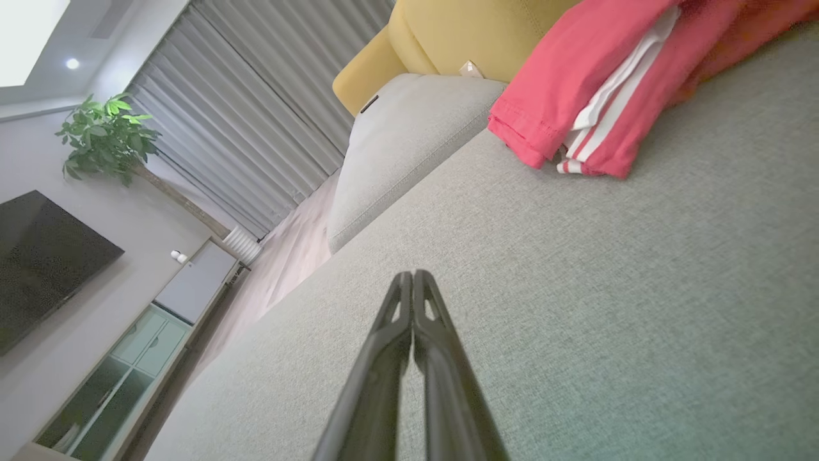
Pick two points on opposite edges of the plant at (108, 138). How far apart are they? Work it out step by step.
Actual size ≈ 77.0 cm
Endpoints: (74, 177), (133, 111)
Apparent size = √((133 - 74)² + (177 - 111)²) = 89 px
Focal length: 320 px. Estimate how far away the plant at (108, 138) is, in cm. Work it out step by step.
Distance = focal length × actual size / apparent size = 320 × 77.0 / 89 = 276.9 cm
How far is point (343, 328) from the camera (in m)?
0.298
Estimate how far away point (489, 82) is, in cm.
69.9
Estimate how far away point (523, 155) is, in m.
0.254
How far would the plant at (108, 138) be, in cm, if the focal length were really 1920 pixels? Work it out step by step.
Distance = focal length × actual size / apparent size = 1920 × 77.0 / 89 = 1661.1 cm
